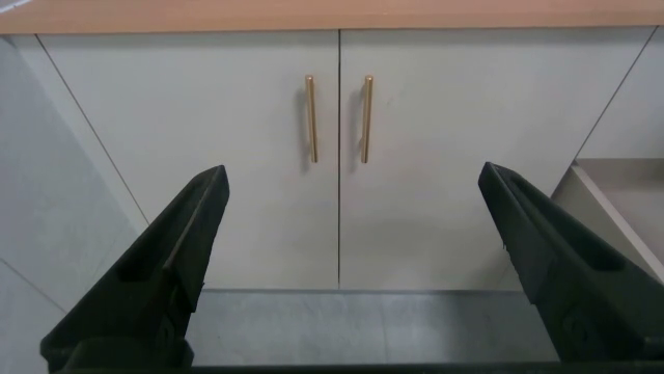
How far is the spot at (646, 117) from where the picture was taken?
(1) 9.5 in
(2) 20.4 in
(2)

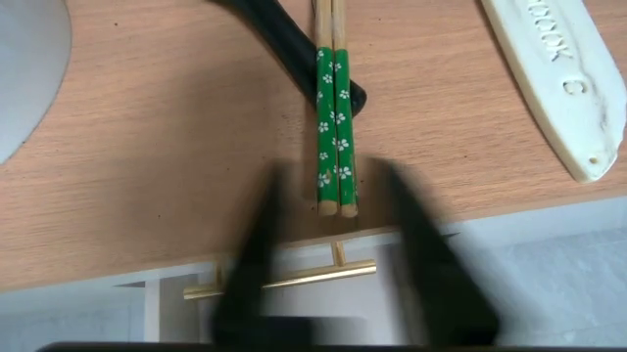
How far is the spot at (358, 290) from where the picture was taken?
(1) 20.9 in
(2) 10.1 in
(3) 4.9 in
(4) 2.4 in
(1)

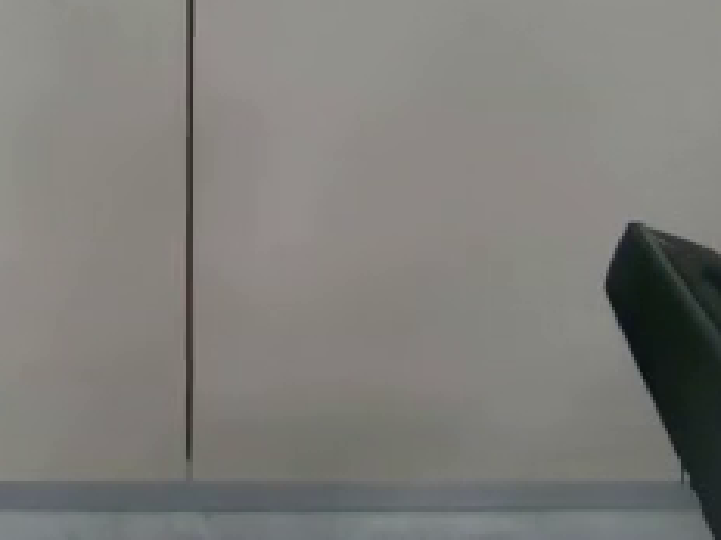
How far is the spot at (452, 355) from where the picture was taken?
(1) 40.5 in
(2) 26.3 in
(2)

